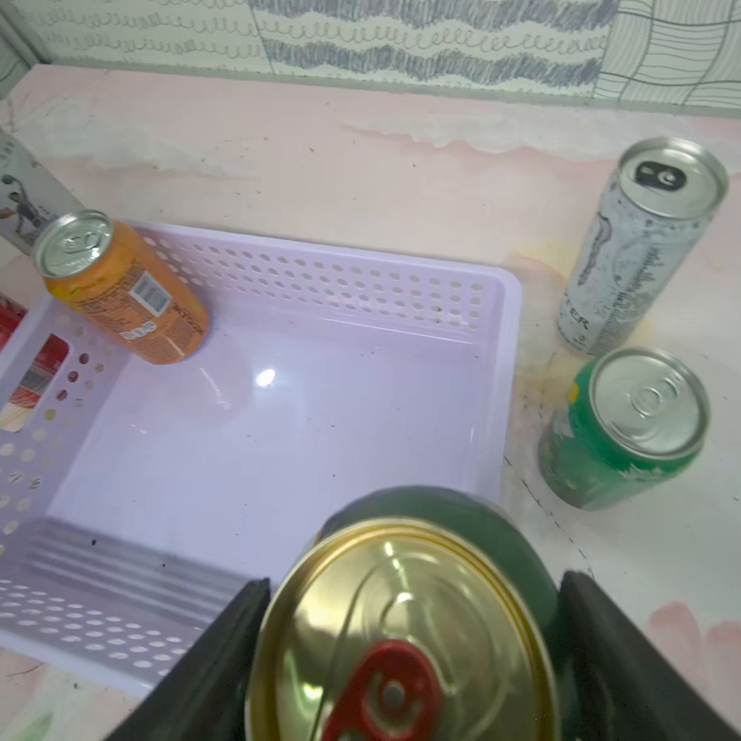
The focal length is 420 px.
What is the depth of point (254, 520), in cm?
30.2
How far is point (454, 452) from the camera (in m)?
0.309
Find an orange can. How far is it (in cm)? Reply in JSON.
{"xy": [104, 273], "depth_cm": 27.1}
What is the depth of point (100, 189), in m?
0.475
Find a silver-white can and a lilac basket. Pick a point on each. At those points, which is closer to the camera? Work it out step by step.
Silver-white can: at (668, 181), depth ≈ 21.6 cm
Lilac basket: at (75, 538), depth ≈ 30.7 cm
Compare the depths: 21.6 < 30.7
Closer: silver-white can
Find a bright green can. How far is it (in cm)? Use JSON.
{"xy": [623, 438], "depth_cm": 19.4}
